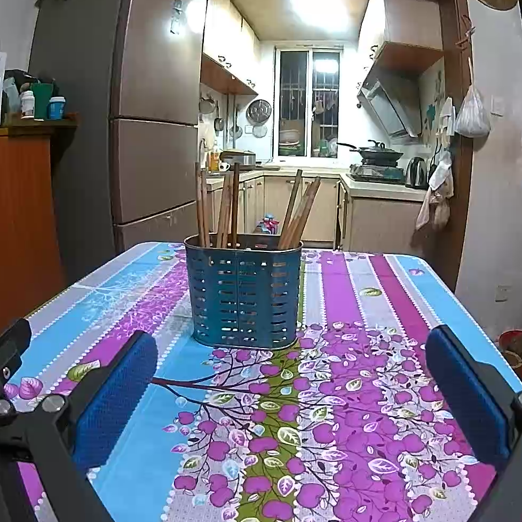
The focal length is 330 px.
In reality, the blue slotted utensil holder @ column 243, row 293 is 144mm wide.
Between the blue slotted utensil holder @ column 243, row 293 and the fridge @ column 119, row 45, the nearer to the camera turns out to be the blue slotted utensil holder.
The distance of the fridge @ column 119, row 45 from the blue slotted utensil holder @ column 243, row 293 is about 969mm.
